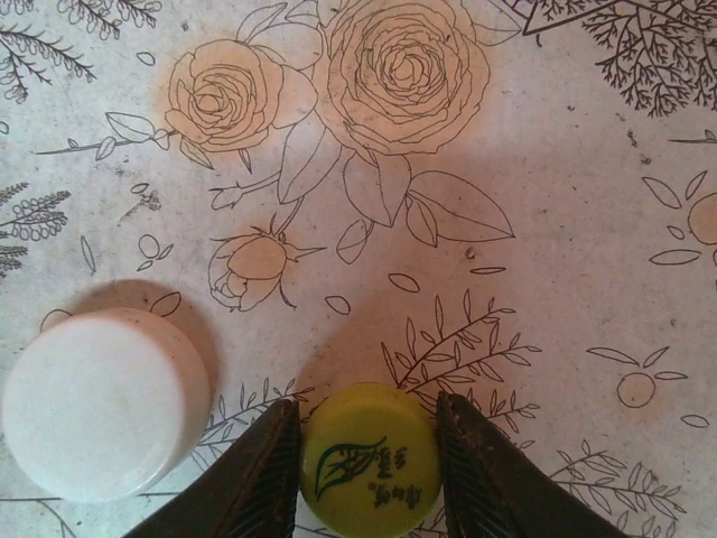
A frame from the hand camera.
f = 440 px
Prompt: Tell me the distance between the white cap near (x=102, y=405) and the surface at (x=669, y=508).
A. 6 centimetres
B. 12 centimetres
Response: B

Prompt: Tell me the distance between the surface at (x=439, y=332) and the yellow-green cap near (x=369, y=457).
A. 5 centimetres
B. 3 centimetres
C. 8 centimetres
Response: B

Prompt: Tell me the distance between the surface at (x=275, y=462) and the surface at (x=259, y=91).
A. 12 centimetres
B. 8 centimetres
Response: B

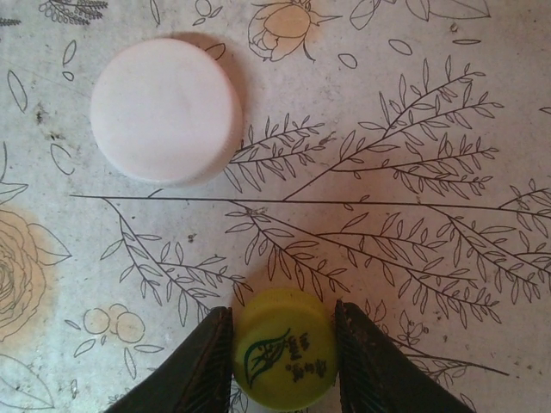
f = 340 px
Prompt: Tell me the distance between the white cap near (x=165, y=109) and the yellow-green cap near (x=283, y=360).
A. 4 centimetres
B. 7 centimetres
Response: B

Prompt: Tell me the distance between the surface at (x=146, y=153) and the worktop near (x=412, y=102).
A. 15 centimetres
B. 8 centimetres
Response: B

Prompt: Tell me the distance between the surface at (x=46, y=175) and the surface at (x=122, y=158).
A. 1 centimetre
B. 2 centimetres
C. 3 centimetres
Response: C

